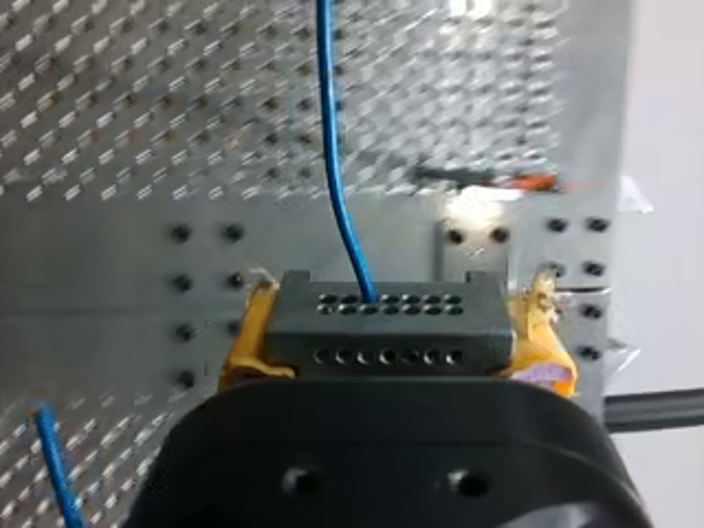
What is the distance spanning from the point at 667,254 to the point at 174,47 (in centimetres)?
36.4

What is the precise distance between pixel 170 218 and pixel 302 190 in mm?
80

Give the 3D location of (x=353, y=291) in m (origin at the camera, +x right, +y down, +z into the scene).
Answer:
(0.000, 0.005, 0.121)

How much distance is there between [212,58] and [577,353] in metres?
0.305

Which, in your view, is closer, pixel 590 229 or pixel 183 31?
pixel 183 31

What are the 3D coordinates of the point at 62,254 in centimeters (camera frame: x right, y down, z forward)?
(-16.7, -0.6, 39.3)

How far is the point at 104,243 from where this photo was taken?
395 mm

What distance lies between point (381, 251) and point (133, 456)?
0.660 feet

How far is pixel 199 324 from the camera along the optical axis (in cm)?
41.1

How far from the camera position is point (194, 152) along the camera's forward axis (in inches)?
15.50

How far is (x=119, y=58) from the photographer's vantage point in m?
0.379

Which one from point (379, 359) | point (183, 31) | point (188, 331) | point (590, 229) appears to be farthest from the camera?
point (590, 229)

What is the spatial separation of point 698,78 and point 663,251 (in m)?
0.123

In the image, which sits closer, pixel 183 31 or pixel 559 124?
pixel 183 31

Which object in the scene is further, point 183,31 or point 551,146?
point 551,146

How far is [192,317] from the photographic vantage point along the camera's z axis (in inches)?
16.15

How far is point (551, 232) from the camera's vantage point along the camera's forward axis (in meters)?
0.434

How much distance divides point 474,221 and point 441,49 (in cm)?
10.9

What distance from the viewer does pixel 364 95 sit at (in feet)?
1.319

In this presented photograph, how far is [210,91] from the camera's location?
1.278 ft

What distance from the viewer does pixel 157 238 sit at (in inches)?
15.72

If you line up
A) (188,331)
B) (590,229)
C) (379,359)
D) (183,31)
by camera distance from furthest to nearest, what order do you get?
(590,229) > (188,331) > (183,31) > (379,359)

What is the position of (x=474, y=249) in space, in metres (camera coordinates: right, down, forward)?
(0.080, -0.009, 0.425)
